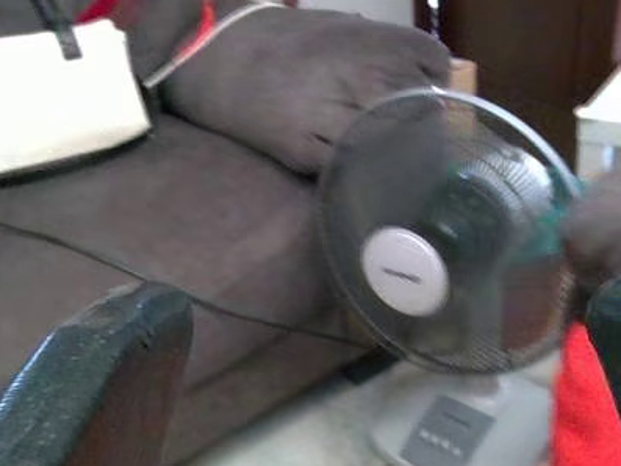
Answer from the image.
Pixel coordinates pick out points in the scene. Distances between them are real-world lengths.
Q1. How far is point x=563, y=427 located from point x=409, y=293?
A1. 274 mm

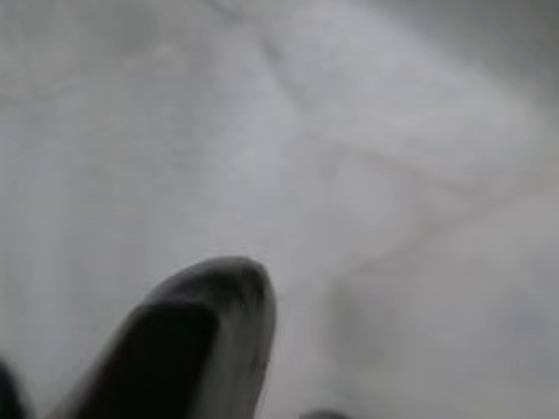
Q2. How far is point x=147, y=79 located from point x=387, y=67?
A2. 217 mm

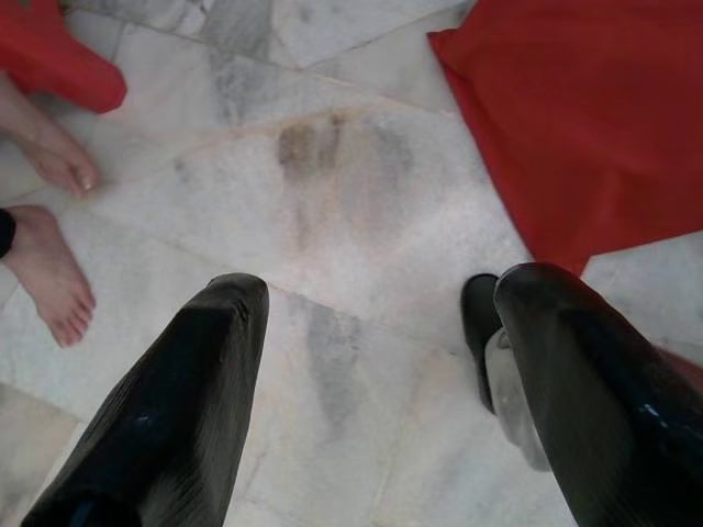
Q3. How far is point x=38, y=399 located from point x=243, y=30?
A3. 687 mm

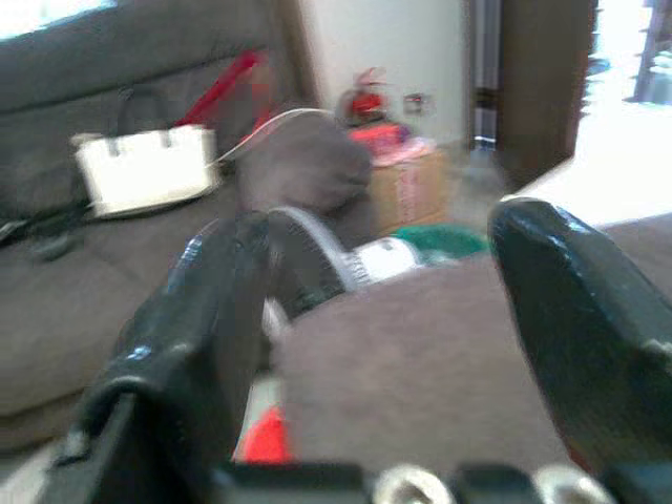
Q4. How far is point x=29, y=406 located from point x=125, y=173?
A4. 561 mm

